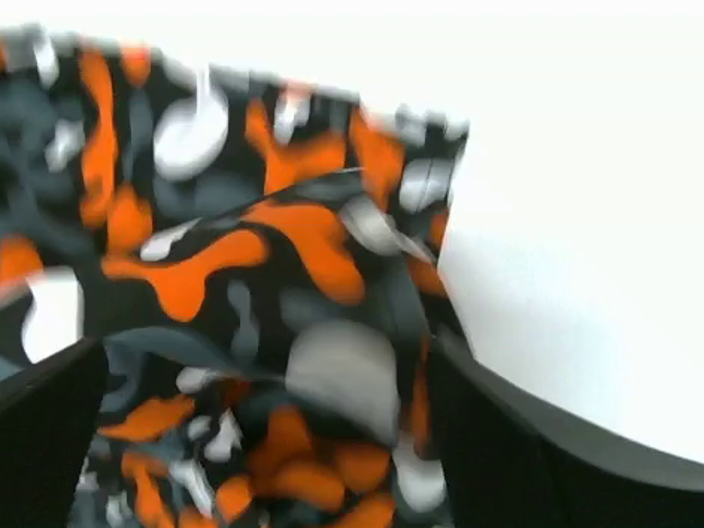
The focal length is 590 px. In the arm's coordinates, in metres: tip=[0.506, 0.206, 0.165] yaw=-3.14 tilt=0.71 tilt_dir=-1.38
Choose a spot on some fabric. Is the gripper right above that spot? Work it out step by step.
Fabric: at (27, 193)
Going straight down, the gripper lands at: (276, 329)
Error right in the picture ≈ -0.142 m
Error up in the picture ≈ 0.032 m
Picture right, in the arm's axes = (cos(yaw), sin(yaw)) = (cos(-3.14), sin(-3.14)) = (-1.000, -0.002)
Picture up, in the arm's axes = (-sin(yaw), cos(yaw)) = (0.002, -1.000)
Move = error right × picture right + error up × picture up = -0.142 × (-1.000, -0.002) + 0.032 × (0.002, -1.000) = (0.142, -0.032) m
Target = tip + move = (0.506, 0.206) + (0.142, -0.032) = (0.648, 0.174) m
Distance to move = √(0.142² + (-0.032)²) = 0.146 m
Lined up (within 0.02 m)? 0.146 ≥ 0.02, so no
